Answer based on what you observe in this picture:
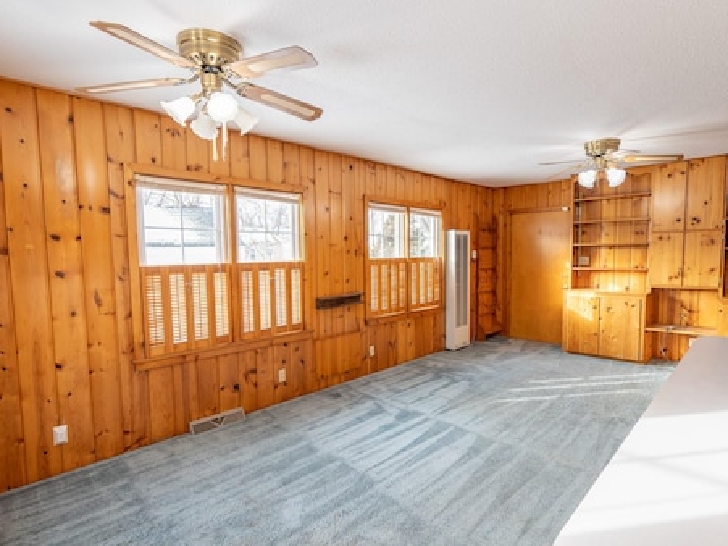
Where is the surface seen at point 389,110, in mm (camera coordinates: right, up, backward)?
(186, 1156, -3074)

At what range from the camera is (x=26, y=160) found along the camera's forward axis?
2.56 meters

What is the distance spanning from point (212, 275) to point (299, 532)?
6.55ft

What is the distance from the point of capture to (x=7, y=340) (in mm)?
2498

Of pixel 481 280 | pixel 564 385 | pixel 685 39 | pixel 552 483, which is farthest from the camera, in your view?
pixel 481 280

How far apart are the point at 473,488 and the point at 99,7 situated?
9.83 ft

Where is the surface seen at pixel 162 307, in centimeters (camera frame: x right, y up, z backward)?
(-148, -26, -309)

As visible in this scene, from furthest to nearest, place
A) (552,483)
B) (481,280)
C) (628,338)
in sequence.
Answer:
(481,280), (628,338), (552,483)

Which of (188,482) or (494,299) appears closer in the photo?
(188,482)

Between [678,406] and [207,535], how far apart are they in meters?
2.14

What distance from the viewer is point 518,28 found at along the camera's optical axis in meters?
1.96

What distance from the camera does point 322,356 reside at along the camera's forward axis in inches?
166

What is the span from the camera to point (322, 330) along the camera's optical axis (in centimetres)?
421

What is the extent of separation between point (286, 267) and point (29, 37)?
228cm

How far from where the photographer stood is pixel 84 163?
277cm

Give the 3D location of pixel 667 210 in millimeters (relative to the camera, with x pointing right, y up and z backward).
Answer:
(3597, 727, -5035)

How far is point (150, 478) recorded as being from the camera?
2.60 metres

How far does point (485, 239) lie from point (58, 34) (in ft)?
18.3

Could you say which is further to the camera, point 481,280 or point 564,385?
point 481,280

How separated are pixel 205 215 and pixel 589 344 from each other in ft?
15.7

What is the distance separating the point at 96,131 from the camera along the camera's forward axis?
9.23ft

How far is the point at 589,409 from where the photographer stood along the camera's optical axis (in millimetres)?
3583

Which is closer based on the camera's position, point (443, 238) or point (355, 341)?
point (355, 341)
